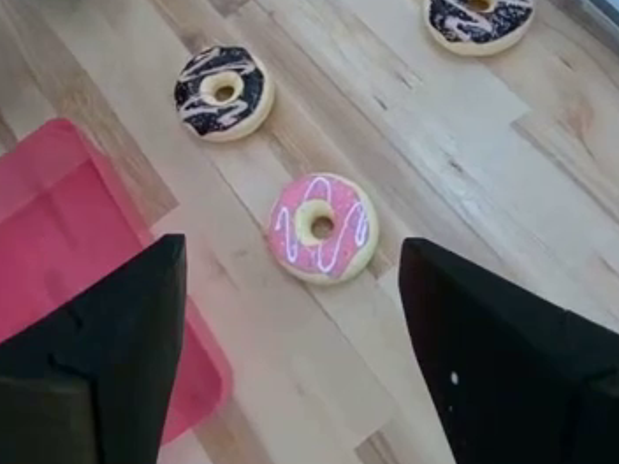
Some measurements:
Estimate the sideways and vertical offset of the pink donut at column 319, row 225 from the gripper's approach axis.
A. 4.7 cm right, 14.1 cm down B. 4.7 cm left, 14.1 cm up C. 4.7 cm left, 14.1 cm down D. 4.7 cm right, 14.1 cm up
A
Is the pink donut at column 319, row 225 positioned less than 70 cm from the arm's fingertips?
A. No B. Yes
B
